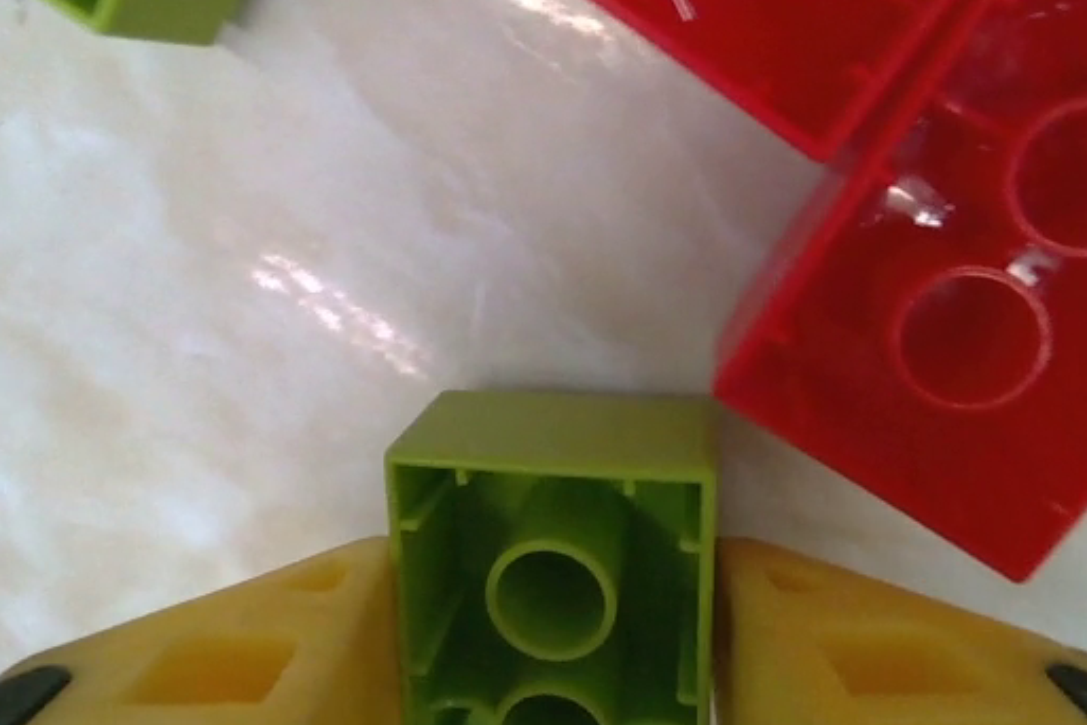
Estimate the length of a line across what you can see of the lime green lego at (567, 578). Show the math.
Physical size: about 3.2 cm
Endpoints: (399, 578), (713, 578)
Size in pixels = 713 - 399 = 314 px
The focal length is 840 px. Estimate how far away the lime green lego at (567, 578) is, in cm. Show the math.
Distance from the camera = focal length * physical size / size in pixels = 840 * 3.2 / 314 = 8.6 cm
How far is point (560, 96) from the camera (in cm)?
9.5
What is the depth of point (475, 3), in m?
0.095
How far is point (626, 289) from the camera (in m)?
0.098
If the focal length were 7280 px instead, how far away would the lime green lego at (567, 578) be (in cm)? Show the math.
Distance from the camera = focal length * physical size / size in pixels = 7280 * 3.2 / 314 = 74.2 cm
